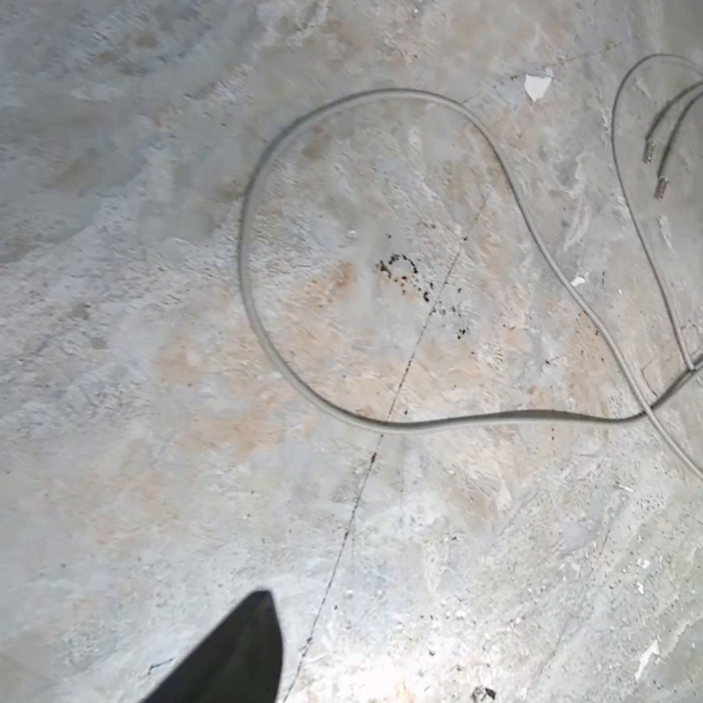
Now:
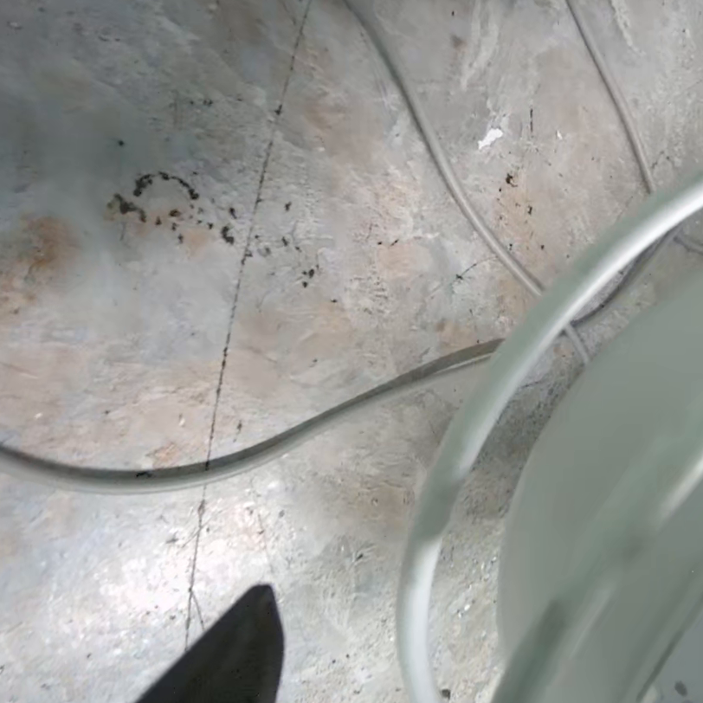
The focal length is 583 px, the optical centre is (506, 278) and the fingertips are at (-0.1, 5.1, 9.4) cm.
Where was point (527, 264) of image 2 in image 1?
[591, 368]
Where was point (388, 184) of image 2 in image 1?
[514, 293]
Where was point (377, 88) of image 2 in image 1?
[517, 239]
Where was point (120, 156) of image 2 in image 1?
[387, 242]
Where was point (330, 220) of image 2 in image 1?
[479, 304]
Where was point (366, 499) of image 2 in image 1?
[466, 495]
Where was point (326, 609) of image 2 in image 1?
[426, 570]
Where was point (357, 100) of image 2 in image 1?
[505, 243]
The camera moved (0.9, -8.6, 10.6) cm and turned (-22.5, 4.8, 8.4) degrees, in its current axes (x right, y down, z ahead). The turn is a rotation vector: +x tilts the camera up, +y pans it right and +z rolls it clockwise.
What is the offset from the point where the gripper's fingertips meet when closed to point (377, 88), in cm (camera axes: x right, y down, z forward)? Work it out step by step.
Same point in image 1: (517, 239)
Lens distortion: small, but non-square pixels can throw off triangulation
Depth by eye ~ 19.1 cm
Right of the camera ~ -4.2 cm
Down from the camera ~ -5.8 cm
Offset = (right, down, depth) - fingertips = (-4.2, -5.8, 19.1) - (-0.1, 5.1, 9.4) = (-4.1, -10.9, 9.7) cm
If I closed now, would that point be between the fingertips? no
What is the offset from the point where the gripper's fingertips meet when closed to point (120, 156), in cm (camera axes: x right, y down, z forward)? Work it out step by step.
Same point in image 1: (387, 242)
Lens distortion: small
Corrected for the turn = (387, 242) rotated by (22.5, -4.8, -8.4) degrees = (296, 16)
Parallax in x = 296 - 120 = 176 px
Pixels from centre = 296 - 506 = -210 px
Depth = (focal length * move right - pixels from centre * move ahead) / parallax = (583 * 0.9 - (-210) * 10.6) / 176 = (524.7 - (-2226)) / 176 = 2750.7 / 176 = 15.6 cm
Right of the camera ~ -10.3 cm
Down from the camera ~ -3.1 cm
Offset = (right, down, depth) - fingertips = (-10.3, -3.1, 15.6) - (-0.1, 5.1, 9.4) = (-10.2, -8.2, 6.2) cm
If I closed now, would that point be between the fingertips? no
